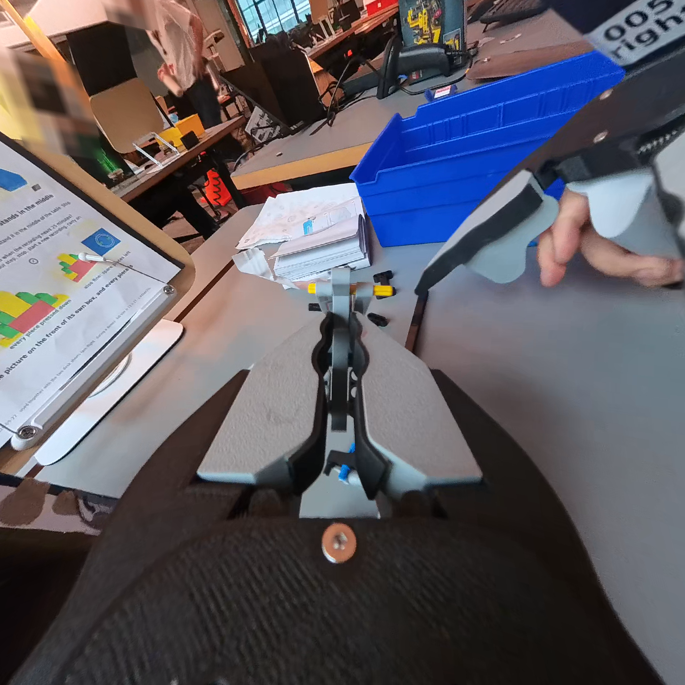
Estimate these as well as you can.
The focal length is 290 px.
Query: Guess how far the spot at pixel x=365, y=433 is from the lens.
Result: It's roughly 74 millimetres from the lens.
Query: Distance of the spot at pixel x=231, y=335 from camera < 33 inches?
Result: yes
